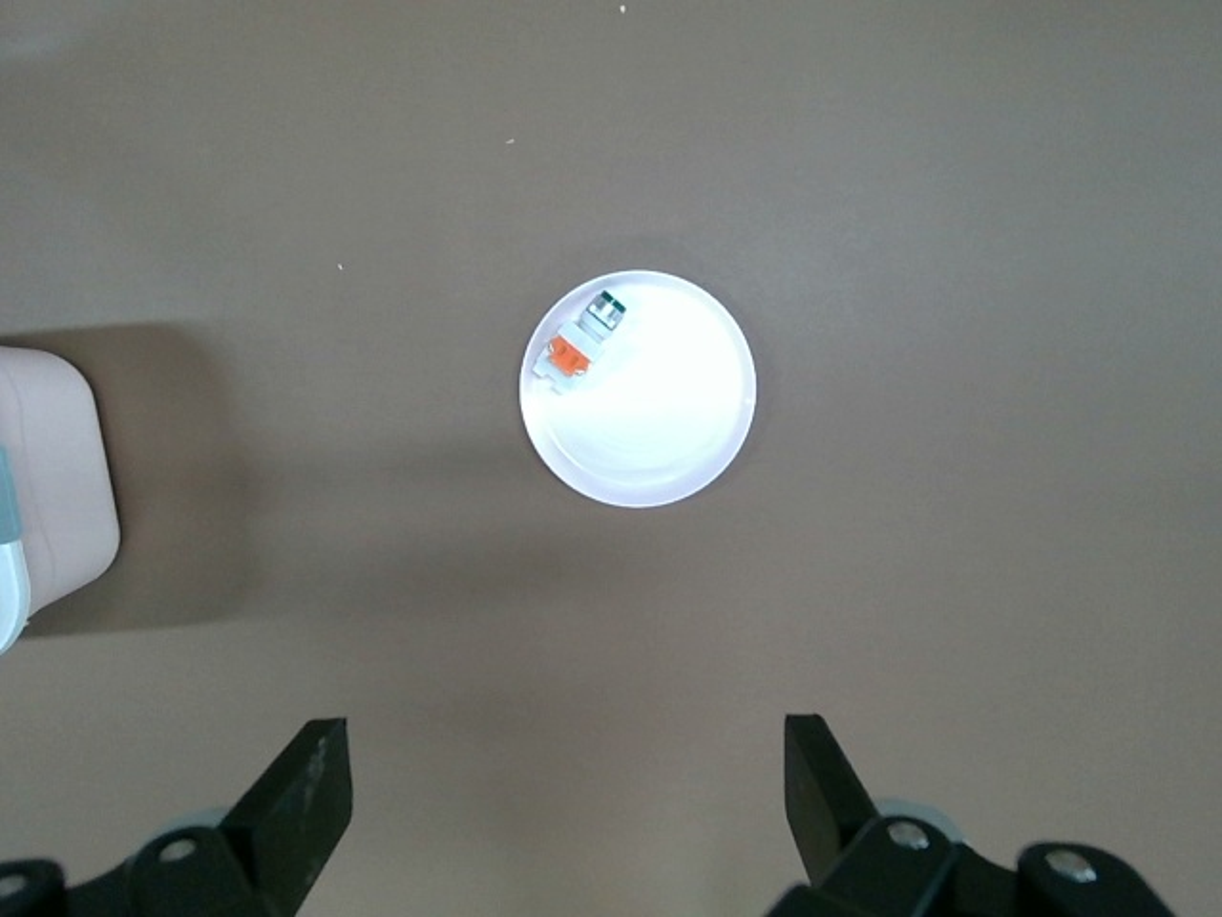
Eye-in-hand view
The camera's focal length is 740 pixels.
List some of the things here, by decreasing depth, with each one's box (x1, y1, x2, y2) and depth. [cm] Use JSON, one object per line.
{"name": "white round plate", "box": [519, 271, 756, 508], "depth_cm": 59.4}
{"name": "white plastic container", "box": [0, 348, 118, 653], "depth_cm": 53.8}

